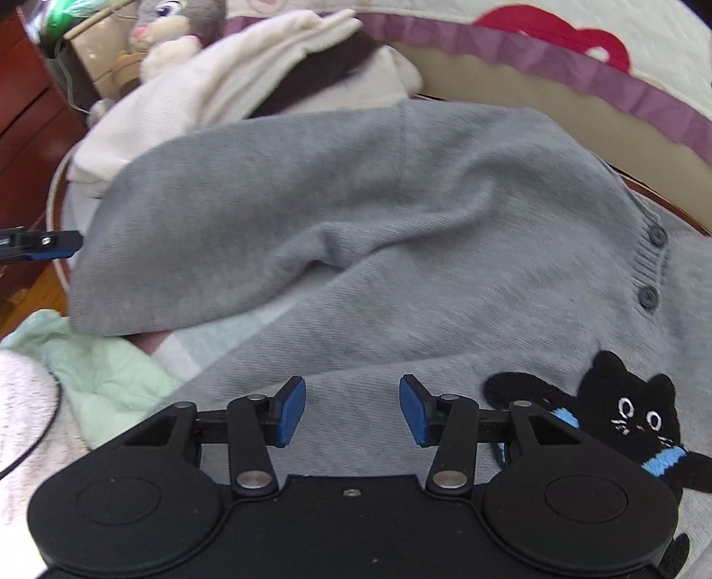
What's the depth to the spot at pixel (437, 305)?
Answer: 20.1 centimetres
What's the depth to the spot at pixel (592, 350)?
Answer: 16.1 centimetres
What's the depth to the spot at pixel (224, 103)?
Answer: 25.2 centimetres
